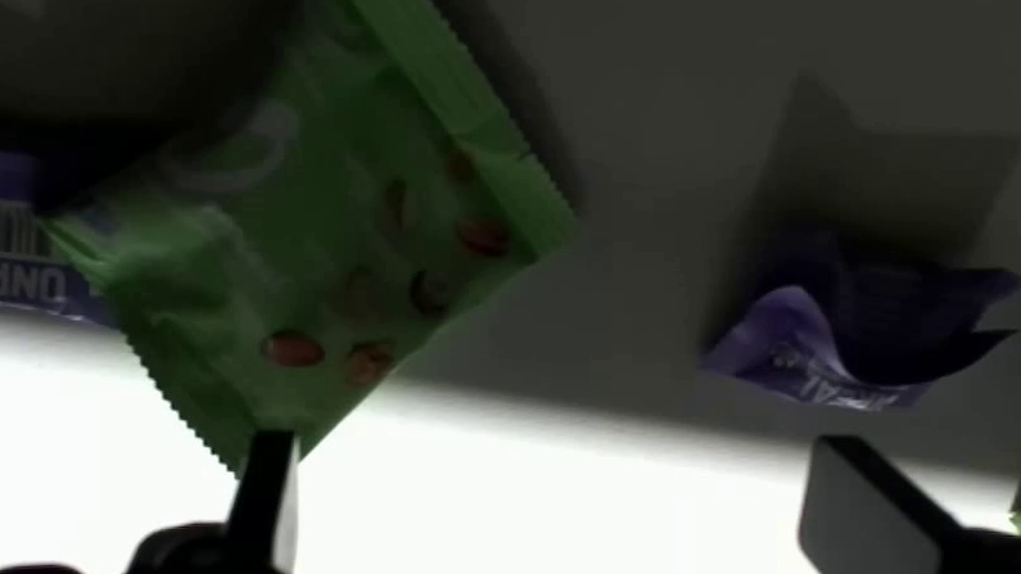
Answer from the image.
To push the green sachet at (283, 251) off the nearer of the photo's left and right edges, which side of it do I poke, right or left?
Right

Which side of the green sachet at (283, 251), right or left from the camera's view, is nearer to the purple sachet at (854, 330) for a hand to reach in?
Right

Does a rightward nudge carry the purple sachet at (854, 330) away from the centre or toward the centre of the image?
Away from the centre

